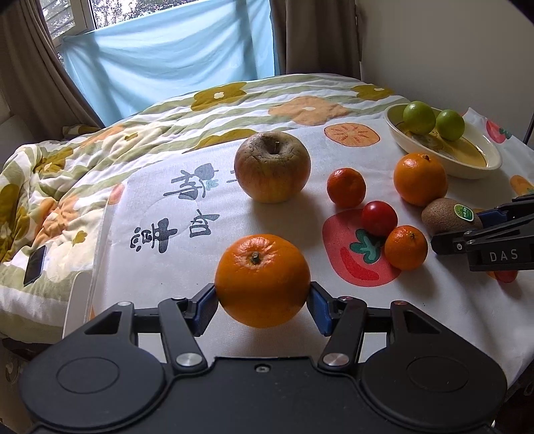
How wide is the wrinkled brownish apple seen at 271,163, so I know how far to open the claw?
[1] 7.0 cm
[2] 4.9 cm
[1]
How wide is the large round orange seen at 262,276, so I know how far to open the claw?
[1] 10.0 cm
[2] 5.1 cm
[3] 7.1 cm
[4] 3.6 cm
[2]
Would you say the kiwi seen at 440,217 or the large round orange seen at 262,276 is farther from the camera?
[1] the kiwi
[2] the large round orange
[1]
